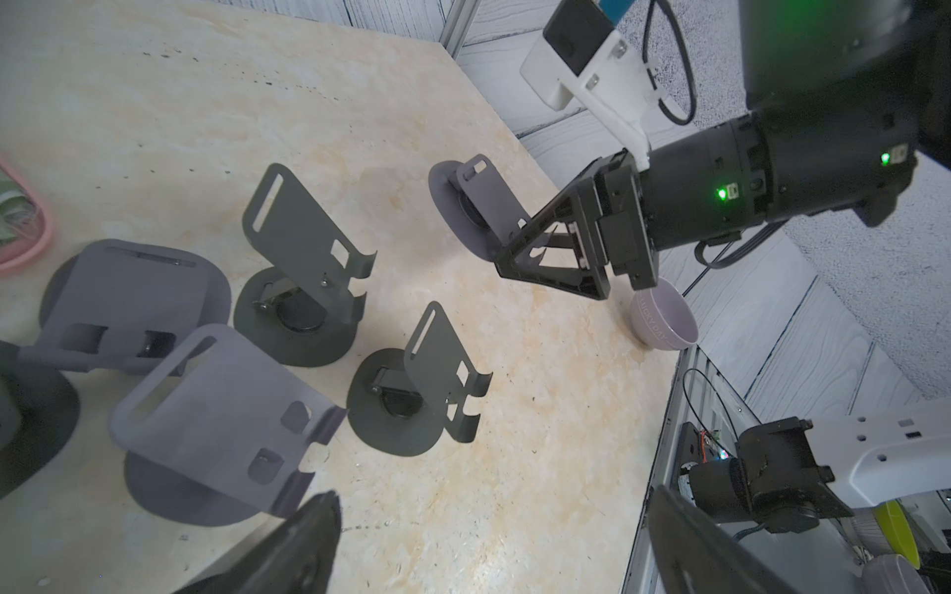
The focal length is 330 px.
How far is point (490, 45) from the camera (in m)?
0.615
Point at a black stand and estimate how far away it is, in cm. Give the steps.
Pixel: (384, 405)
Opposite edges: (367, 444), (468, 357)
Apparent span = sqrt((468 - 367)**2 + (444 - 357)**2) = 133 px
True span ~ 9.5 cm
Distance from the camera = focal length * true span / apparent span = 330 * 9.5 / 133 = 23.6 cm
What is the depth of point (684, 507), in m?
0.083
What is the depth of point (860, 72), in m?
0.131
